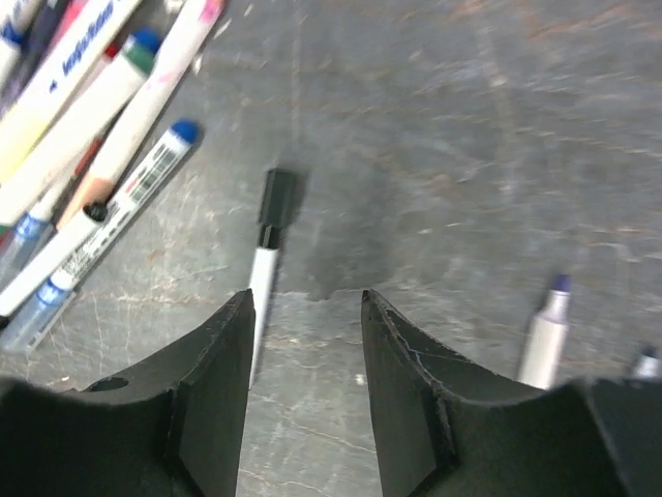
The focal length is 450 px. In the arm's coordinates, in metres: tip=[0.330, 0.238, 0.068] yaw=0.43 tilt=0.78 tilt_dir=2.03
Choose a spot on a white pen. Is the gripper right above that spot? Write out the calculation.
White pen: at (93, 30)
Where the gripper would land: (312, 274)
Gap right in the image ≈ -0.083 m
Gap up in the image ≈ 0.099 m
Image right, in the arm's axes = (cos(yaw), sin(yaw)) = (cos(0.43), sin(0.43)) = (0.909, 0.417)
Image up, in the arm's axes = (-sin(yaw), cos(yaw)) = (-0.417, 0.909)
Move = gap right × image right + gap up × image up = -0.083 × (0.909, 0.417) + 0.099 × (-0.417, 0.909) = (-0.117, 0.055) m
Goal = tip + move = (0.330, 0.238) + (-0.117, 0.055) = (0.213, 0.293) m
Length of the move = √((-0.117)² + 0.055²) = 0.129 m
Lined up (within 0.02 m)? 0.129 ≥ 0.02, so no
